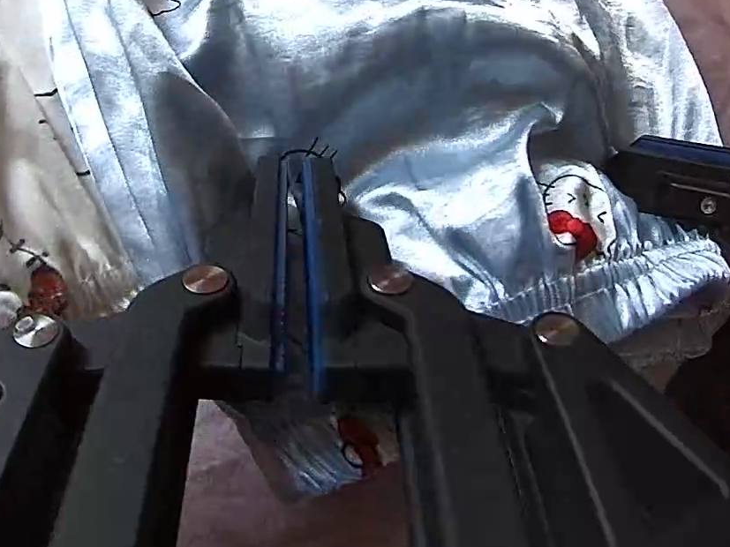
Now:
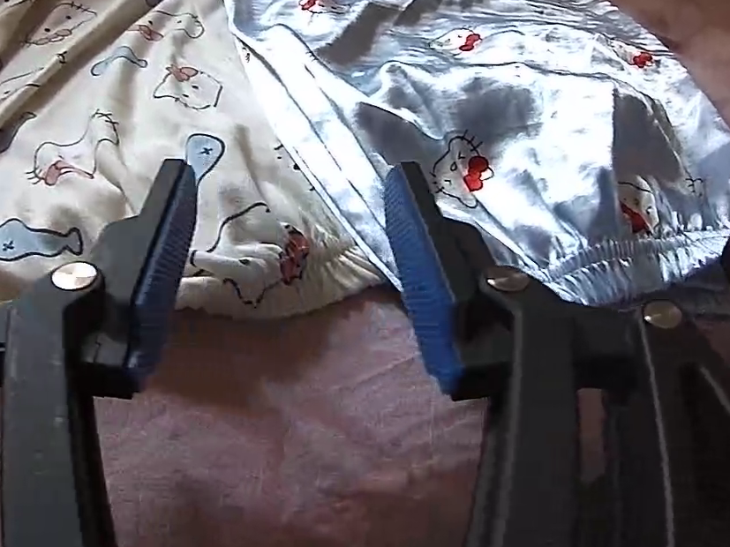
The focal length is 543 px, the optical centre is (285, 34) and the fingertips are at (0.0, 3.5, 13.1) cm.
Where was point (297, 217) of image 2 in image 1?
[51, 237]
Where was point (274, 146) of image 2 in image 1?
[44, 93]
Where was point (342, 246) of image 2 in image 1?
[127, 283]
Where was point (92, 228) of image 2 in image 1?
out of view
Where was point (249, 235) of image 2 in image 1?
out of view
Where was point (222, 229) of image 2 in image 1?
out of view
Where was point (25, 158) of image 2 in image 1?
out of view
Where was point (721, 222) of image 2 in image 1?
[688, 232]
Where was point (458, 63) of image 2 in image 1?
out of view
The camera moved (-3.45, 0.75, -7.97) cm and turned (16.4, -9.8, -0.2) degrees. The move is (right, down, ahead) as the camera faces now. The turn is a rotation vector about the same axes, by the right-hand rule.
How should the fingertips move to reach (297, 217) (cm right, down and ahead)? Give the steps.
Match in image 1: (51, 237)
Lens distortion: significant, but it mostly cancels in the depth
With the camera's turn undone = (51, 237) rotated by (-16.4, 9.8, 0.2) degrees = (126, 420)
Parallax in y = 420 - 217 = 203 px
Pixels from centre = 420 - 34 = 386 px
Depth = (focal length * move down - pixels from centre * move ahead) / parallax = (543 * 0.75 - 386 * (-7.97)) / 203 = (407.25 - (-3076.42)) / 203 = 3483.67 / 203 = 17.2 cm
Right of the camera ≈ 0.4 cm
Down from the camera ≈ 6.1 cm
From the fingertips = (right, down, depth) - fingertips = (0.4, 6.1, 17.2) - (0.0, 3.5, 13.1) = (0.4, 2.6, 4.1) cm
Would the fingertips close on that exact spot? no
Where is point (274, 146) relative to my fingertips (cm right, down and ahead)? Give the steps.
Match in image 1: (44, 93)
Lens distortion: too large to triangulate
Depth by eye ≈ 20.5 cm
Right of the camera = (x - centre x) * depth / focal length = (274 - 285) * 20.5 / 543 = -0.4 cm
Down from the camera = (y - centre y) * depth / focal length = (146 - 34) * 20.5 / 543 = 4.2 cm
From the fingertips = (right, down, depth) - fingertips = (-0.4, 4.2, 20.5) - (0.0, 3.5, 13.1) = (-0.4, 0.7, 7.4) cm
Would the fingertips close on that exact spot? no
